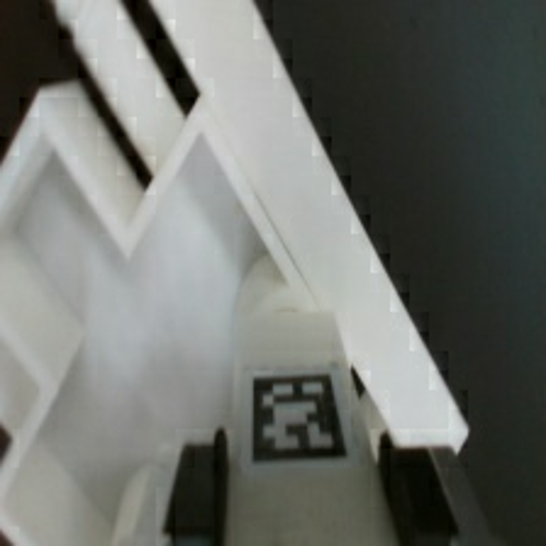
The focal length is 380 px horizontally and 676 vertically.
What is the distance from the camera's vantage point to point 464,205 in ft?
0.53

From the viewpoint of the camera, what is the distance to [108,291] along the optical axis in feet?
0.49

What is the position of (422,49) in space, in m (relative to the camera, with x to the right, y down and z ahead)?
(0.056, -0.047, 0.147)

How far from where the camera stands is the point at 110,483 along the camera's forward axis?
0.529 feet

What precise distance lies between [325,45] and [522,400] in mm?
134

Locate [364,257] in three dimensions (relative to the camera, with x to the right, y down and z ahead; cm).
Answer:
(2.9, -0.2, 12.8)

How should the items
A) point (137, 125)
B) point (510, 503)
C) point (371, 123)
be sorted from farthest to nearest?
point (510, 503) > point (371, 123) > point (137, 125)

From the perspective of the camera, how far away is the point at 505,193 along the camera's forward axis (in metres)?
0.16

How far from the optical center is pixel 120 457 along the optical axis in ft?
0.53

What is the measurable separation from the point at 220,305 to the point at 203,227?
0.063 feet

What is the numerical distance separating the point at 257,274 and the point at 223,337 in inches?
0.88

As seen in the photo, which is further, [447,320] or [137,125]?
[447,320]

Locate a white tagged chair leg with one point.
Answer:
(298,391)

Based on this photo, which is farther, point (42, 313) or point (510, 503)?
point (510, 503)

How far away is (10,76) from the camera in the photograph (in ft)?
0.43

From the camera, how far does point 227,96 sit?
11.4 cm

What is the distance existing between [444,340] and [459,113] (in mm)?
55

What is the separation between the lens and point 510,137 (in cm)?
15.9
